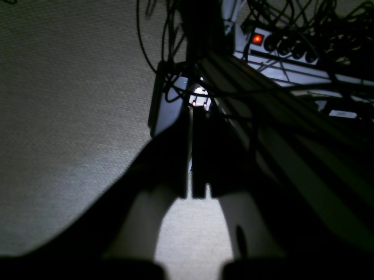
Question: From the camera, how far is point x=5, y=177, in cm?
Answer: ~67.6 centimeters.

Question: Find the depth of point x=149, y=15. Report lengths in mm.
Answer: ~498 millimeters.

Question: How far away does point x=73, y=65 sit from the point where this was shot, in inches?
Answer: ~21.2 inches.

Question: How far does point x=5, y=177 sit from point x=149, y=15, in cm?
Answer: ~64.7 centimeters.

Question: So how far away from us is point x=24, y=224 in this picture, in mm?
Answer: ~781 millimeters.

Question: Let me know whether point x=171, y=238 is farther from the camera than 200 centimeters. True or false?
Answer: False.

